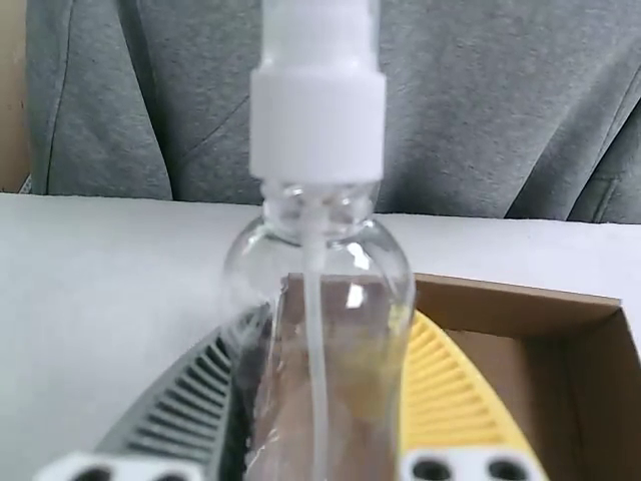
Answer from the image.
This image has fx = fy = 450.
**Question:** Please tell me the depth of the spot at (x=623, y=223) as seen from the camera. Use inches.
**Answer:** around 16.4 inches

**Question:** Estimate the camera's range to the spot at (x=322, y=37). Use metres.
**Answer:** around 0.080 metres

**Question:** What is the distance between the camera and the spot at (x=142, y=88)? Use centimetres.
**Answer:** around 35.3 centimetres

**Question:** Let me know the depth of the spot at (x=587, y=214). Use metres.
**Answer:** around 0.420 metres

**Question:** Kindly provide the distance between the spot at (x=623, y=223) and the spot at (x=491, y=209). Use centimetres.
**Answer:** around 12.2 centimetres

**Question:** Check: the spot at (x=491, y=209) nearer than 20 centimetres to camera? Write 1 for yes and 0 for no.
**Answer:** 0

